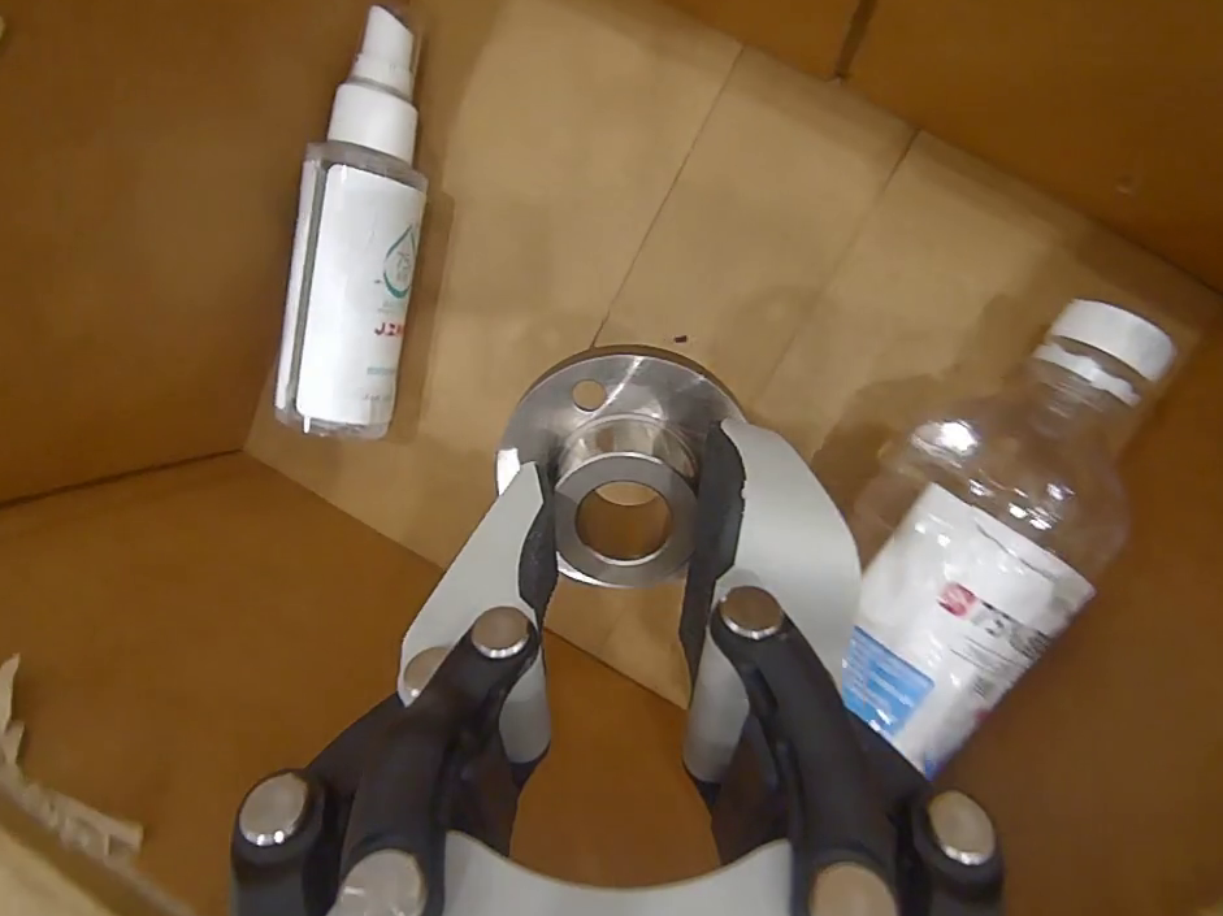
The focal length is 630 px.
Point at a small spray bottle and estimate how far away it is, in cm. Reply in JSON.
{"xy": [356, 298], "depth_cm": 20.1}
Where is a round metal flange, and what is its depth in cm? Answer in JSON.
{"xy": [619, 465], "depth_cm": 12.9}
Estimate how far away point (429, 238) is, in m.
0.227
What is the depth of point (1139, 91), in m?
0.125
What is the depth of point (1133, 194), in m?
0.163
